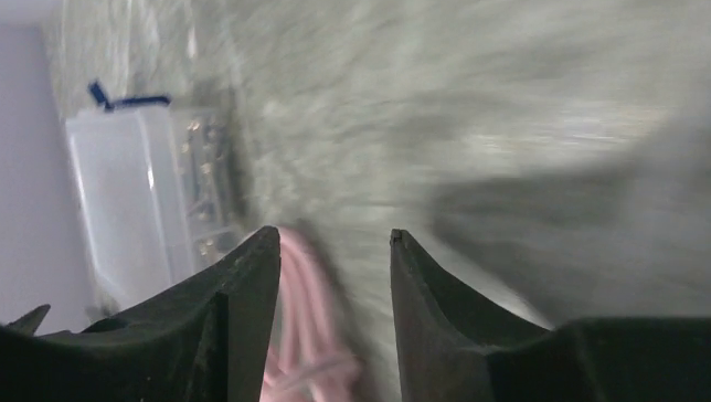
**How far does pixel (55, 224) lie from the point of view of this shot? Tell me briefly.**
Relative to the camera, pixel (55, 224) sits at a depth of 27.6 inches.

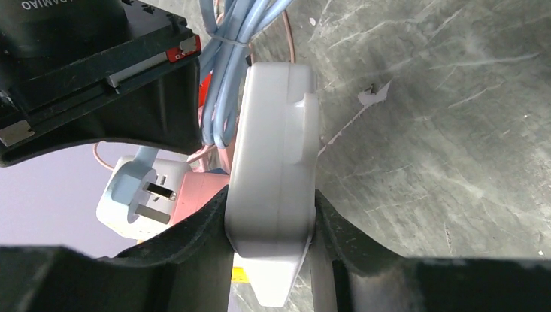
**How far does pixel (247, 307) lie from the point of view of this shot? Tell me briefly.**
Relative to the camera, pixel (247, 307) sits at a depth of 24.5 inches.

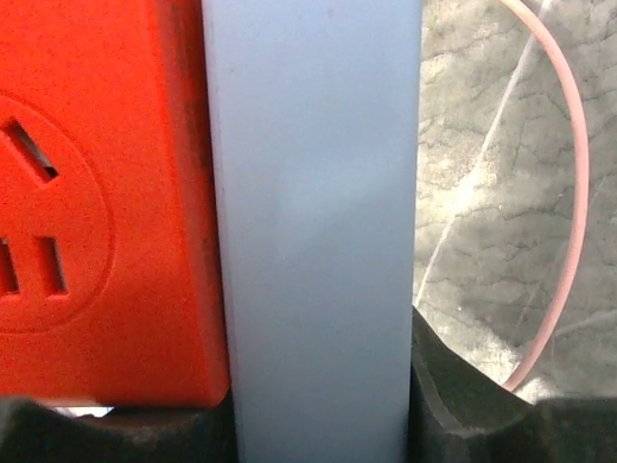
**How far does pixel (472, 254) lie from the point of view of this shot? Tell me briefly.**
Relative to the camera, pixel (472, 254) sits at a depth of 5.9 inches.

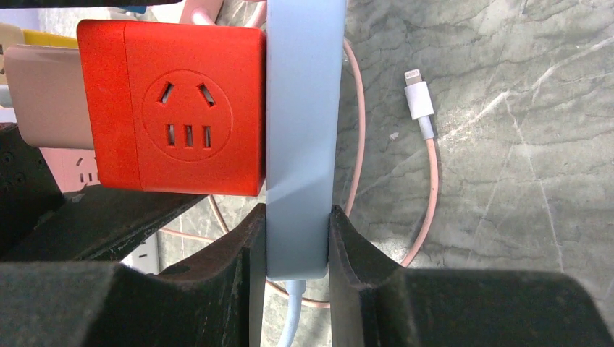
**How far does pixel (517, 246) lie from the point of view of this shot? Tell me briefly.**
Relative to the camera, pixel (517, 246) sits at a depth of 4.6 inches.

